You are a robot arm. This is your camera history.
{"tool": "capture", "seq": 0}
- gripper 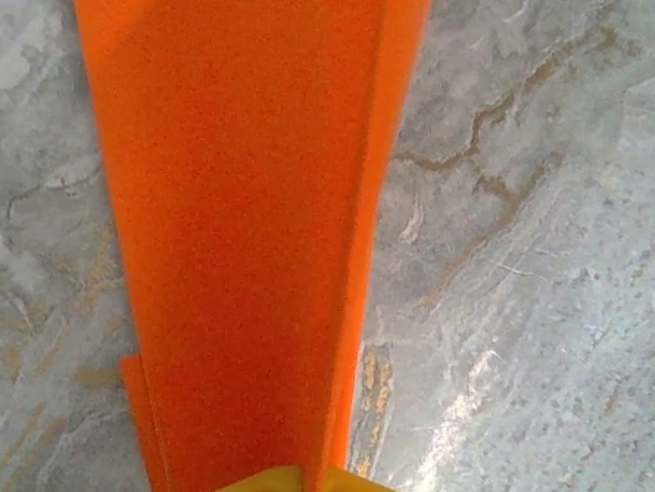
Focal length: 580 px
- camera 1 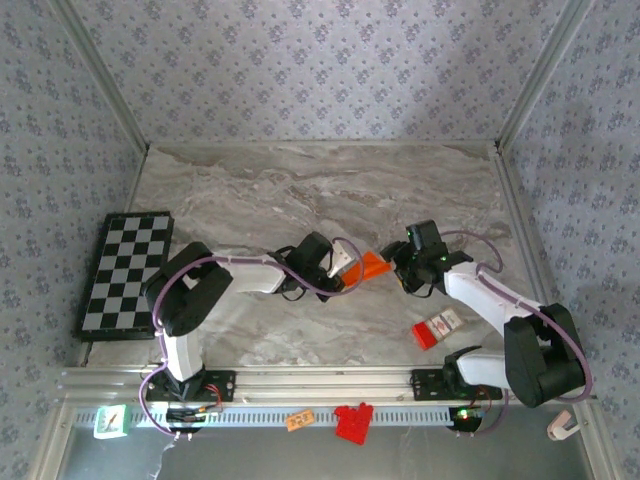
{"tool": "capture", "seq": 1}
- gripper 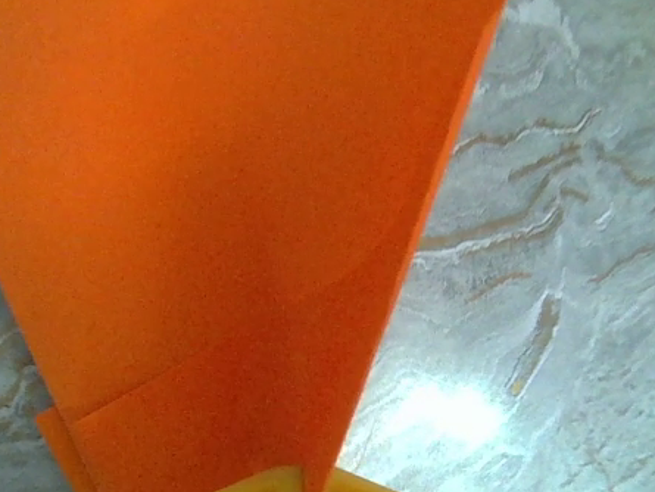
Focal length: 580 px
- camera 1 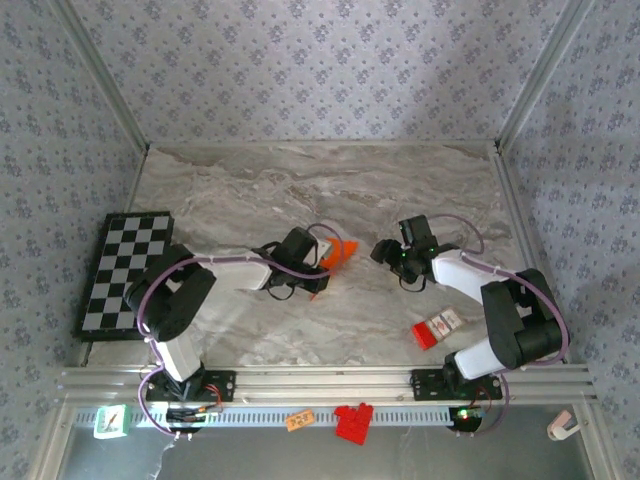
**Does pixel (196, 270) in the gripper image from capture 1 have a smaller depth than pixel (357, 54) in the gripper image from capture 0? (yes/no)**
yes

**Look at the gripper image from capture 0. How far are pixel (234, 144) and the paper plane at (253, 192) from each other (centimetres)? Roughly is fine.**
around 1 cm

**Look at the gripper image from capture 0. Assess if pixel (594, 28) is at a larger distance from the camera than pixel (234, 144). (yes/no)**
yes

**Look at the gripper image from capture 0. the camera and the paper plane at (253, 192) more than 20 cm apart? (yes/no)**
no

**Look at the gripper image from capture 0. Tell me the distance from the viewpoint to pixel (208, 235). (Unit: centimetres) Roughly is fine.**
around 10 cm

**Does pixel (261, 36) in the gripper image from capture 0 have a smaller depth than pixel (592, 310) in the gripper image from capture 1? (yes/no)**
yes

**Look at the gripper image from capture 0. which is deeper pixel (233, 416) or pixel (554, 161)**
pixel (554, 161)

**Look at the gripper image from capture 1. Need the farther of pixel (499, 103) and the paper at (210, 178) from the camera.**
pixel (499, 103)

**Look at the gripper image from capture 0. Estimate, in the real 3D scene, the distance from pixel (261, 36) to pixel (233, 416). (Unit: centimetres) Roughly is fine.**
around 7 cm

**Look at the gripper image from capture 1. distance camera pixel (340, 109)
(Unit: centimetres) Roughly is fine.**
around 10 cm

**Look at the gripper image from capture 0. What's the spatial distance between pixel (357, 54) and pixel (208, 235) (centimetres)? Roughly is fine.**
around 5 cm

